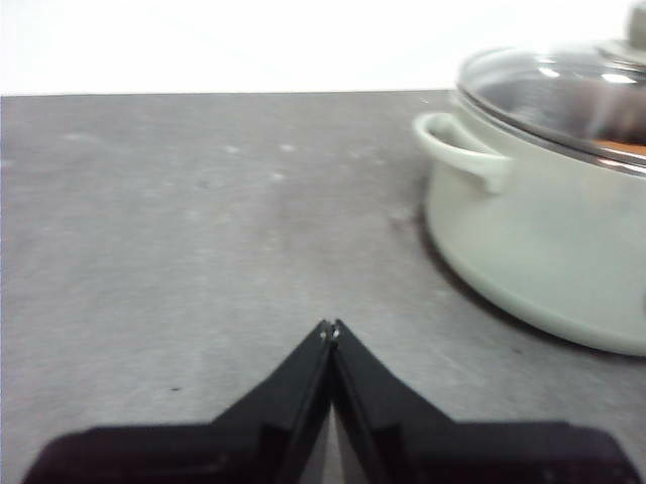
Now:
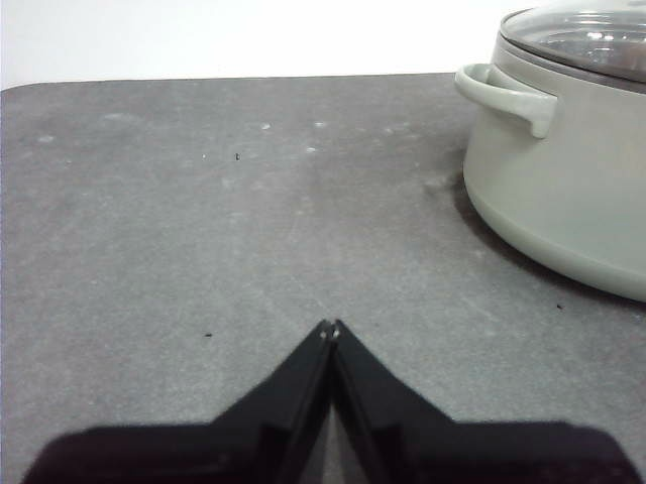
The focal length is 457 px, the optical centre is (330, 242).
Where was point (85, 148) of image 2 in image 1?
[44, 175]
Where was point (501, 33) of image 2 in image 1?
[462, 85]
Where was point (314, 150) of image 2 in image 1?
[281, 177]
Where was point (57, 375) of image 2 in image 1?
[20, 439]
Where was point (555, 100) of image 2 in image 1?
[508, 161]
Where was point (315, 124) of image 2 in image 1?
[282, 147]
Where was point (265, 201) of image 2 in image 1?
[233, 236]
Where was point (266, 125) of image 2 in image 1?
[234, 148]
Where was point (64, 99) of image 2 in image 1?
[21, 116]
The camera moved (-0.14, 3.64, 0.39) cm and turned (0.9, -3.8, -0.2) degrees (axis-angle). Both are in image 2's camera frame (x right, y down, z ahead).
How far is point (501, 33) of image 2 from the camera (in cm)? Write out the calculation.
In image 1: (462, 85)
Lens distortion: small
Without the rotation = (462, 85) rotated by (-0.9, 3.8, 0.2) degrees = (495, 90)
Parallax in y = 90 - 33 = 57 px
Pixels from centre = 90 - 242 = -152 px
Depth = (focal length · move down - pixels from centre · move ahead) / parallax = (457 · 3.64 - (-152) · 0.39) / 57 = (1663.48 - (-59.28)) / 57 = 1722.76 / 57 = 30.2 cm
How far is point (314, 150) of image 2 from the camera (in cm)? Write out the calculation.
In image 1: (281, 177)
Lens distortion: small
Without the rotation = (281, 177) rotated by (-0.9, 3.8, 0.2) degrees = (312, 184)
Parallax in y = 184 - 150 = 34 px
Pixels from centre = 184 - 242 = -58 px
Depth = (focal length · move down - pixels from centre · move ahead) / parallax = (457 · 3.64 - (-58) · 0.39) / 34 = (1663.48 - (-22.62)) / 34 = 1686.1 / 34 = 49.6 cm
